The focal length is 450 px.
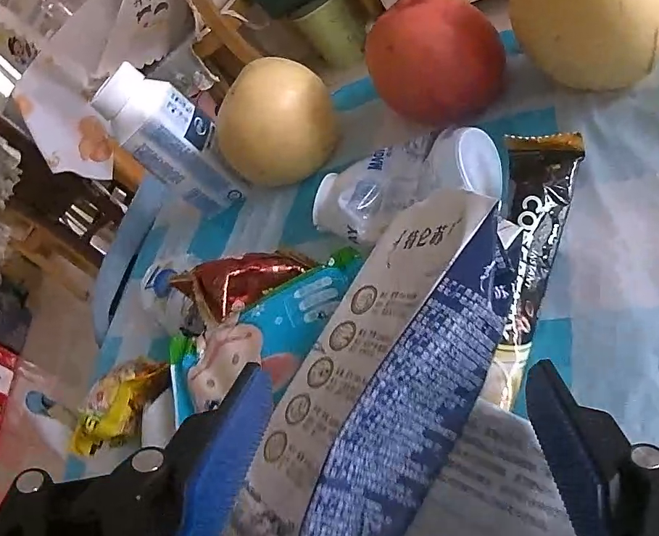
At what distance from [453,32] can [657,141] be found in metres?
0.106

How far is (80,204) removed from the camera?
53.80 inches

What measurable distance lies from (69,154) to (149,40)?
0.396 metres

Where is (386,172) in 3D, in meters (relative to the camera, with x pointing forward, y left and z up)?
(0.206, -0.026, 0.045)

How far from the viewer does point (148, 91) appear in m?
0.267

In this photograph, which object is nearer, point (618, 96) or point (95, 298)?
point (618, 96)

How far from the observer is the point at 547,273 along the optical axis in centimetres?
14.3

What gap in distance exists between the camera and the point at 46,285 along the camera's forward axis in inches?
109.83

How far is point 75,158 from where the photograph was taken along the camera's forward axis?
113.5cm

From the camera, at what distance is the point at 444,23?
18.3 centimetres

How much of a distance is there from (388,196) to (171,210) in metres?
0.279

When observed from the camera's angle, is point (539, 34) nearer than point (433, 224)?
No

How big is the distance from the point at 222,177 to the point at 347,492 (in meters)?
0.258

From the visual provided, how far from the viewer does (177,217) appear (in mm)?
386

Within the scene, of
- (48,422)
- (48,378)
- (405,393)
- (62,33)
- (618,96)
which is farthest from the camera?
(48,378)

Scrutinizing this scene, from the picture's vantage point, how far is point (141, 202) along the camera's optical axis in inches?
17.40

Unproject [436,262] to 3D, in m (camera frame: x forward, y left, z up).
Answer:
(0.122, -0.030, 0.002)

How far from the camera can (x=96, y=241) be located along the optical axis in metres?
1.553

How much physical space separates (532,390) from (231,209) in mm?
269

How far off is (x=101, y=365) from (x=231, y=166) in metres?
0.209

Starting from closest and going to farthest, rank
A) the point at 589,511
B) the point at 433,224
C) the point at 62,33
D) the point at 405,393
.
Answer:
the point at 589,511 → the point at 405,393 → the point at 433,224 → the point at 62,33

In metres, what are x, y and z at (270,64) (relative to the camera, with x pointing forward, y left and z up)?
(0.245, 0.038, 0.120)

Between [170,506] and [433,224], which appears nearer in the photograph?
[170,506]
